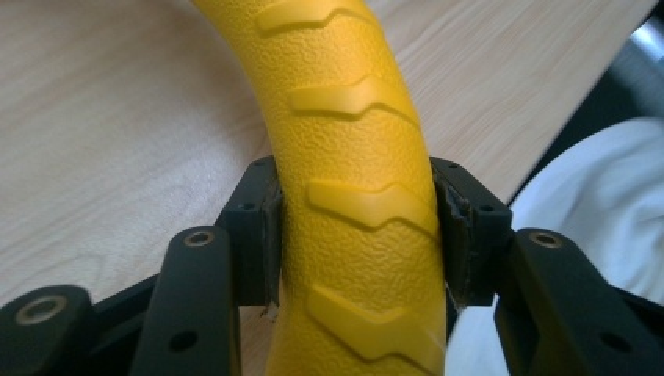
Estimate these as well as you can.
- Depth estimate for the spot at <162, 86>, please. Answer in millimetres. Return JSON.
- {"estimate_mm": 139}
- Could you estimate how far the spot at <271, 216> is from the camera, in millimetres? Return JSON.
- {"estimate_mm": 80}
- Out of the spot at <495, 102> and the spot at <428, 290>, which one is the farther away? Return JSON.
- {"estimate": "spot at <495, 102>"}
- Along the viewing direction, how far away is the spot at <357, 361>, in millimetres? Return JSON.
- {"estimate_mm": 73}
